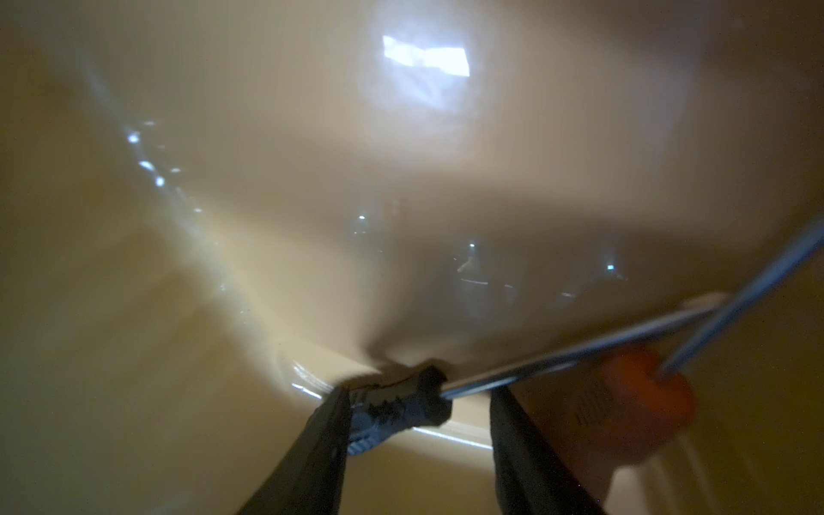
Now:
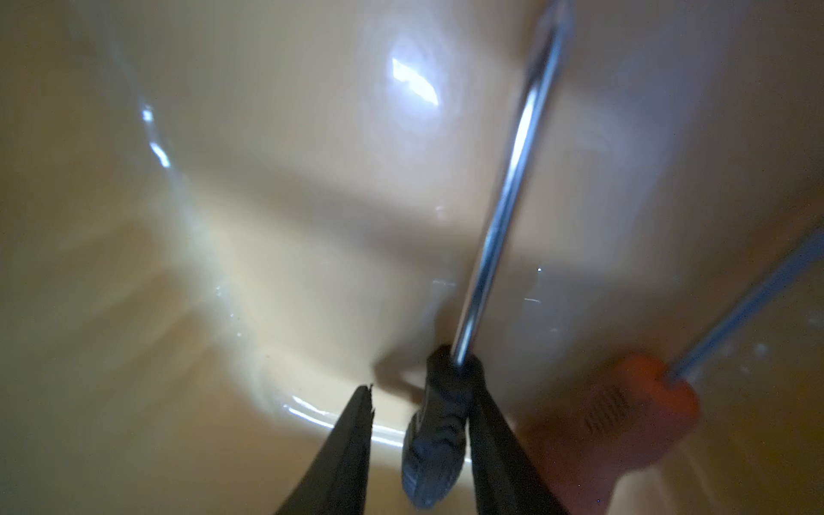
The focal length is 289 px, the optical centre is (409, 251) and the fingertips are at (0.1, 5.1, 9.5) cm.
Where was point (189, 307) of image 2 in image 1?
[202, 303]
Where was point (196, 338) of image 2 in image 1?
[211, 330]
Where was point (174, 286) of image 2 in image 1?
[186, 284]
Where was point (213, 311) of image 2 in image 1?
[224, 305]
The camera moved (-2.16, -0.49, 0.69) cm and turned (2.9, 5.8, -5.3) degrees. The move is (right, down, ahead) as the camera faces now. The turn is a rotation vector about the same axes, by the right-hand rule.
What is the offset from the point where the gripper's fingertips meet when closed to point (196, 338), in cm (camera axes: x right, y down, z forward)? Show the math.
Match in image 1: (211, 330)
Lens distortion: small
Corrected for the turn = (211, 330) rotated by (-2.9, -5.8, 5.3) degrees = (153, 331)
Shift in x = 153 - 196 = -43 px
Pixels from centre = 153 - 409 = -256 px
Depth = (focal length × move right - pixels from centre × move ahead) / shift = (289 × (-2.16) - (-256) × 0.69) / (-43) = (-624.24 - (-176.64)) / (-43) = -447.6 / (-43) = 10.4 cm
Right of the camera ≈ -7.7 cm
Down from the camera ≈ 2.9 cm
Offset = (right, down, depth) - fingertips = (-7.7, 2.9, 10.4) - (0.1, 5.1, 9.5) = (-7.8, -2.2, 0.9) cm
Between the fingers? no
